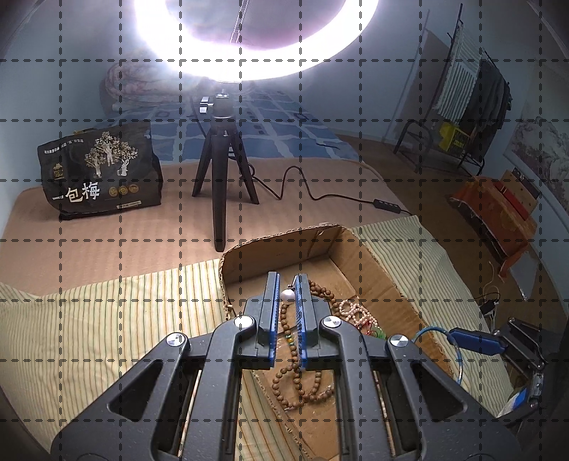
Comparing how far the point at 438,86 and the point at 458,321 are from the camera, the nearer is the point at 458,321.
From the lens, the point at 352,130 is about 173.8 cm away.
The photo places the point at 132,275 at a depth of 22.8 cm.
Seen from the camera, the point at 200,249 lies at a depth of 28.7 cm.
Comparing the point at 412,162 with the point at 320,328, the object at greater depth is the point at 412,162.
